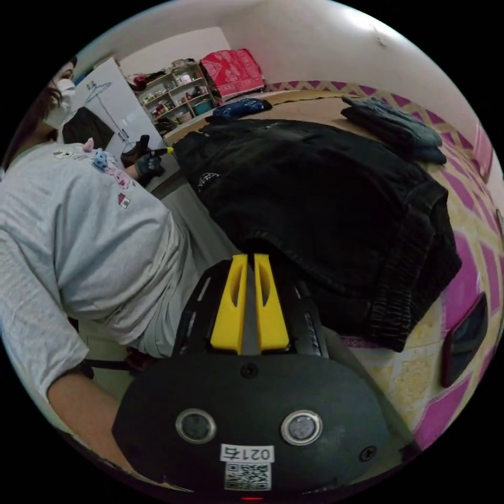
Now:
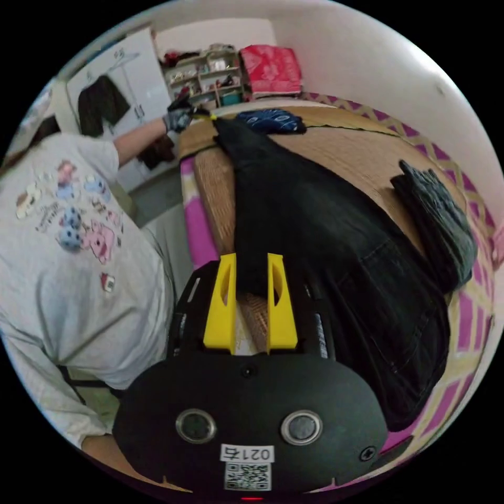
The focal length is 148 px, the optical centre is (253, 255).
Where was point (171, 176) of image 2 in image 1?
[167, 188]
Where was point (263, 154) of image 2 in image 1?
[240, 124]
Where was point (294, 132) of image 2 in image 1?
[262, 110]
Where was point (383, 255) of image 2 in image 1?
[338, 138]
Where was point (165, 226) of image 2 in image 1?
[173, 198]
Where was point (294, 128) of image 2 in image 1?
[262, 107]
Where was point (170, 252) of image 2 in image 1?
[181, 210]
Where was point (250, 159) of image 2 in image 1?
[232, 128]
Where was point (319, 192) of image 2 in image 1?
[284, 127]
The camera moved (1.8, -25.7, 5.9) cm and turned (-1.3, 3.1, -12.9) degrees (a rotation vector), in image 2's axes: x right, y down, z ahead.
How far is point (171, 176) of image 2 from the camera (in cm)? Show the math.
Match in image 1: (167, 188)
Lens distortion: too large to triangulate
Estimated depth ≈ 205.4 cm
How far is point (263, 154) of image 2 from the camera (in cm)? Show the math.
Match in image 1: (240, 124)
Lens distortion: too large to triangulate
Estimated depth ≈ 44.0 cm
